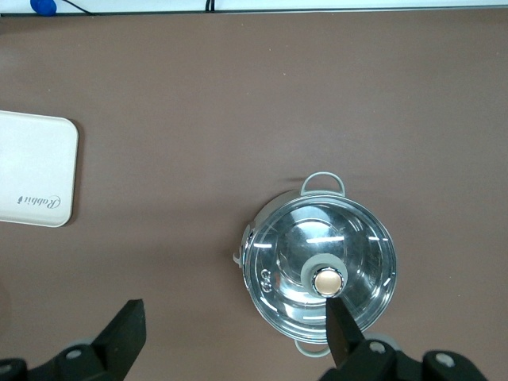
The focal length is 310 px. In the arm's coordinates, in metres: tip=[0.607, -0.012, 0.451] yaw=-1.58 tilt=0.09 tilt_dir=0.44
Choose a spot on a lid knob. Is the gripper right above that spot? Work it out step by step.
Lid knob: at (327, 279)
Spot straight below the gripper: (256, 216)
Offset right in the image ≈ 0.103 m
Offset up in the image ≈ -0.075 m
Image right, in the arm's axes = (cos(yaw), sin(yaw)) = (cos(-1.58), sin(-1.58)) = (-0.009, -1.000)
Image up, in the arm's axes = (-sin(yaw), cos(yaw)) = (1.000, -0.009)
Move = offset right × image right + offset up × image up = 0.103 × (-0.009, -1.000) + (-0.075) × (1.000, -0.009) = (-0.076, -0.102) m
Goal = tip + move = (0.607, -0.012) + (-0.076, -0.102) = (0.531, -0.114) m
Length of the move = √((-0.076)² + (-0.102)²) = 0.127 m
Lined up (within 0.02 m)? 0.127 ≥ 0.02, so no
